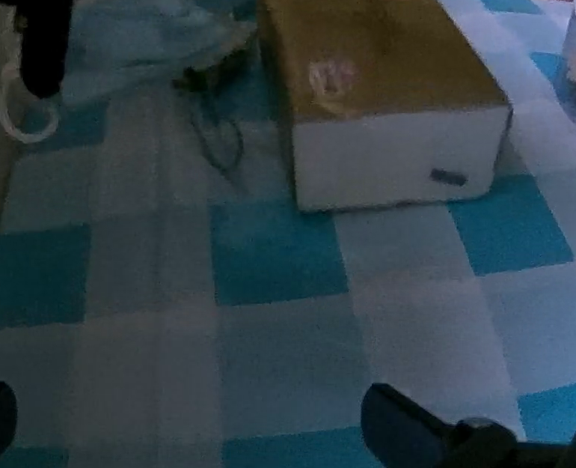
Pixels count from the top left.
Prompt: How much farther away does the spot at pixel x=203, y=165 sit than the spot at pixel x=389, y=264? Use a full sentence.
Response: The depth gap between the spot at pixel x=389, y=264 and the farther spot at pixel x=203, y=165 is 40 millimetres.

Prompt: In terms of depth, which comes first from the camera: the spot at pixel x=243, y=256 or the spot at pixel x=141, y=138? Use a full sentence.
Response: Measured from the camera, the closer of the spot at pixel x=243, y=256 and the spot at pixel x=141, y=138 is the spot at pixel x=243, y=256.

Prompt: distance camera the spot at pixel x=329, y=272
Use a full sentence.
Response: The distance from the camera to the spot at pixel x=329, y=272 is 232 millimetres.

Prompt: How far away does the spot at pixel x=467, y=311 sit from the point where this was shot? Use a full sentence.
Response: The picture puts the spot at pixel x=467, y=311 at a depth of 219 millimetres.

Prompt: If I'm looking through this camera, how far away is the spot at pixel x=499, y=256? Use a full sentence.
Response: The scene depth at the spot at pixel x=499, y=256 is 237 millimetres.

